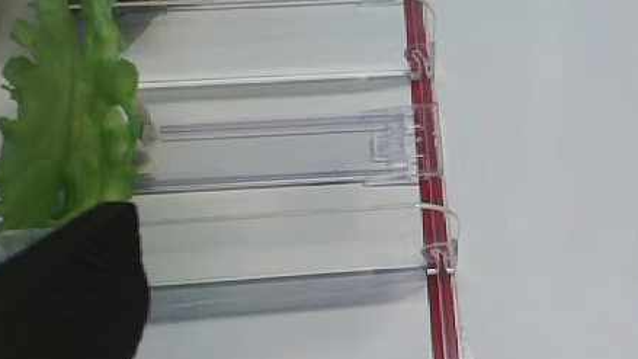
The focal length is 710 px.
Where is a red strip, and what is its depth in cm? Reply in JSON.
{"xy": [423, 124], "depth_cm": 34.2}
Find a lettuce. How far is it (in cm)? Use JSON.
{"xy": [66, 106], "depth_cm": 25.2}
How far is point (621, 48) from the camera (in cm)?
37.2
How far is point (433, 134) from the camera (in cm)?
33.9
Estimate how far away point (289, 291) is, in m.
0.292
